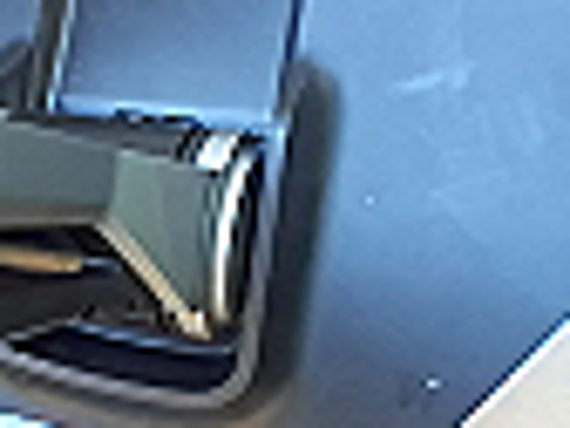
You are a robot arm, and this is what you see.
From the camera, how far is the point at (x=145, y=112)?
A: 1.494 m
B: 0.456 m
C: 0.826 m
B
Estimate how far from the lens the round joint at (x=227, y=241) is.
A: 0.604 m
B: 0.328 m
B
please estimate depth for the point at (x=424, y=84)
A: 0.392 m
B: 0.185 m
A
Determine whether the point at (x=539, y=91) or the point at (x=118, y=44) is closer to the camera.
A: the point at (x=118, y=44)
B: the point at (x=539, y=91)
B
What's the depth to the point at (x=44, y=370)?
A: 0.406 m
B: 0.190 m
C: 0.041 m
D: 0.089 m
A
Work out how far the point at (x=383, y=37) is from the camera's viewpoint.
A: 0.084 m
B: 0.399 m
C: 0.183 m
B
